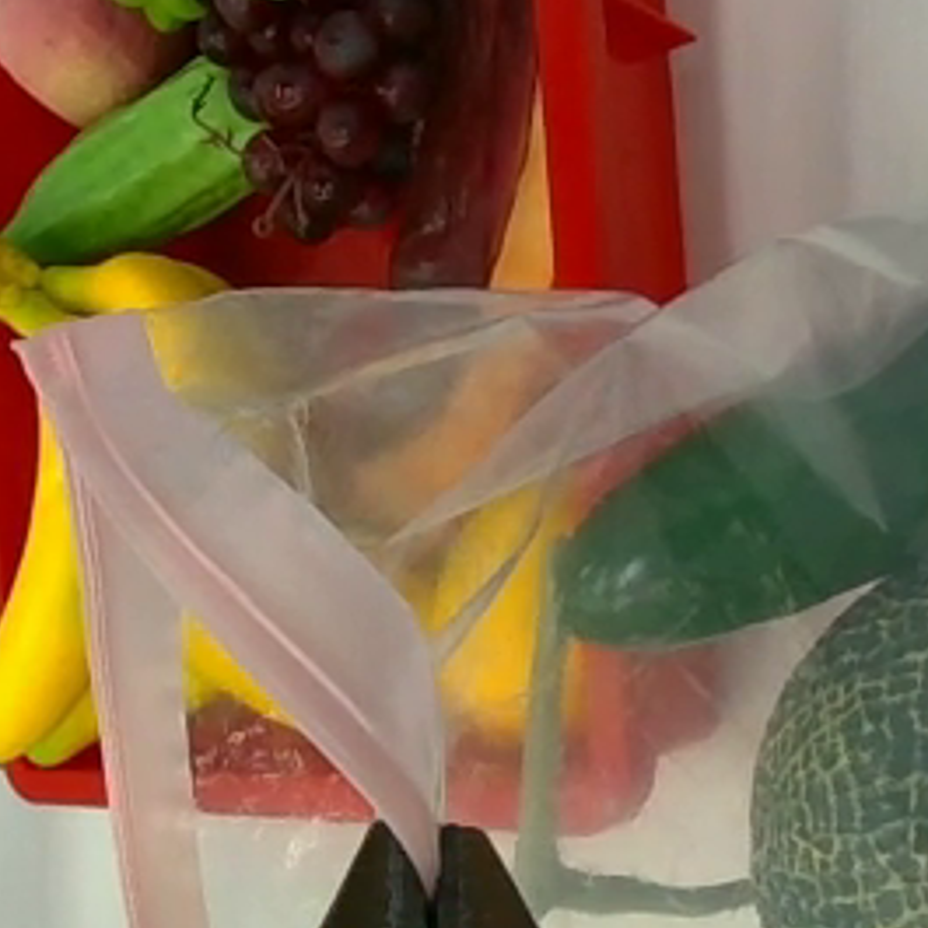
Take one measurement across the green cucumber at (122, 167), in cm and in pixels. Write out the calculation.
Physical size ~ 4.7 cm
Edges: (94, 123), (167, 239)
Apparent size = sqrt((167 - 94)**2 + (239 - 123)**2) = 137 px
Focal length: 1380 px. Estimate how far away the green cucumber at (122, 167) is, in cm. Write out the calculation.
Distance from the camera = focal length * physical size / apparent size = 1380 * 4.7 / 137 = 47.3 cm
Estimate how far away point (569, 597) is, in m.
0.229
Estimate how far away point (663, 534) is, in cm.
23.4
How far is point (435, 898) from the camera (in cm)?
12.1
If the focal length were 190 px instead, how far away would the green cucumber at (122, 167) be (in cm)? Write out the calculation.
Distance from the camera = focal length * physical size / apparent size = 190 * 4.7 / 137 = 6.5 cm
